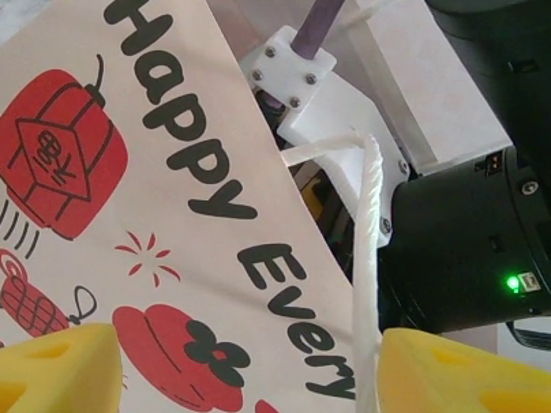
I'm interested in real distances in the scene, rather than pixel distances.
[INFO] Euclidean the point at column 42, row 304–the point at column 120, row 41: 12.0 cm
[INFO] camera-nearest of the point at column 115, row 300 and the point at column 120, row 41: the point at column 120, row 41
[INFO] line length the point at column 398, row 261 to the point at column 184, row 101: 9.0 cm
